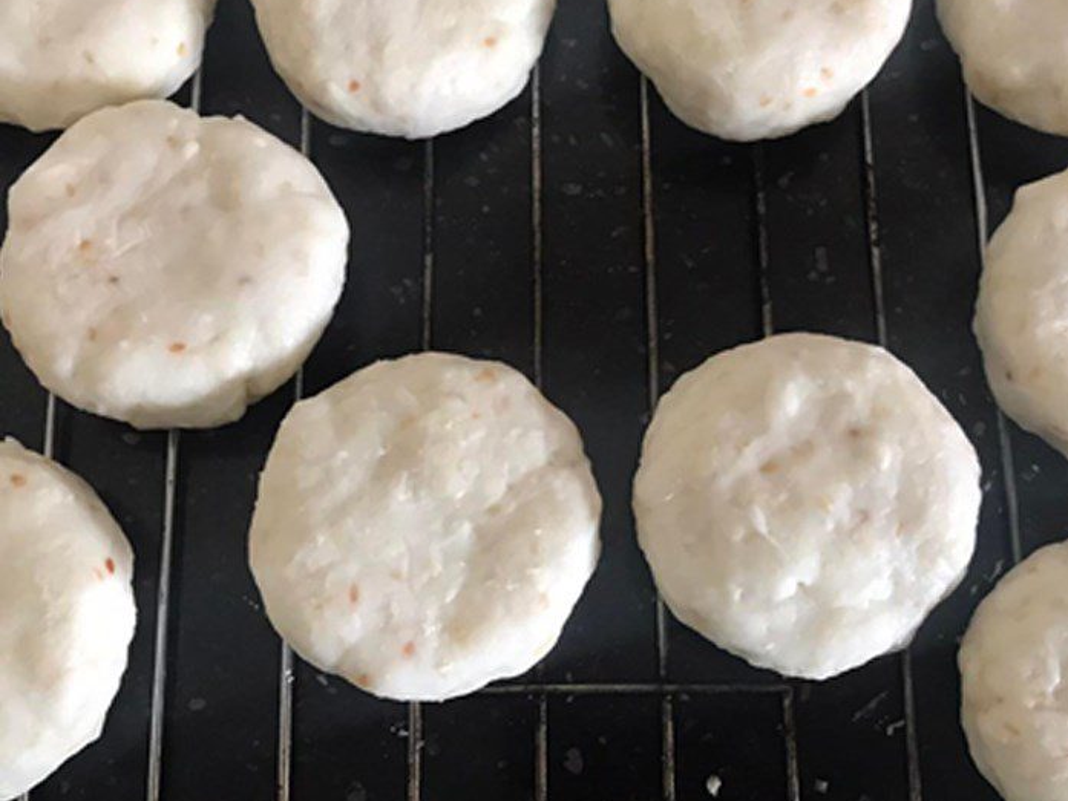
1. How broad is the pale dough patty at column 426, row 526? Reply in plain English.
Roughly 6.8 centimetres.
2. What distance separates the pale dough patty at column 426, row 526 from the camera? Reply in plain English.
It's about 42.2 centimetres away.
